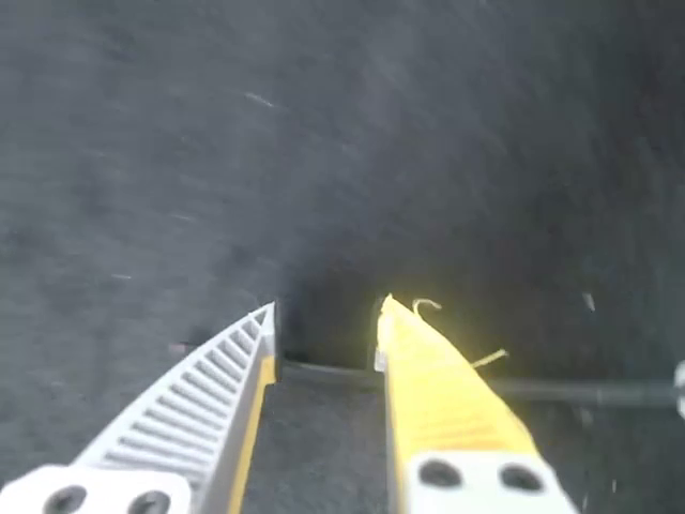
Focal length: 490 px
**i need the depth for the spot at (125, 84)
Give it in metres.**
0.116

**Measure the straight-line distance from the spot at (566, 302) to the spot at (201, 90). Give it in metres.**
0.105

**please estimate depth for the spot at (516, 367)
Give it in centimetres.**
12.9

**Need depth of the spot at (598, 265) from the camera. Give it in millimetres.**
123

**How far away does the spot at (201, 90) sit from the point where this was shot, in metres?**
0.116

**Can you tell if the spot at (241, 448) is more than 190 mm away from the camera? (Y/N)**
N

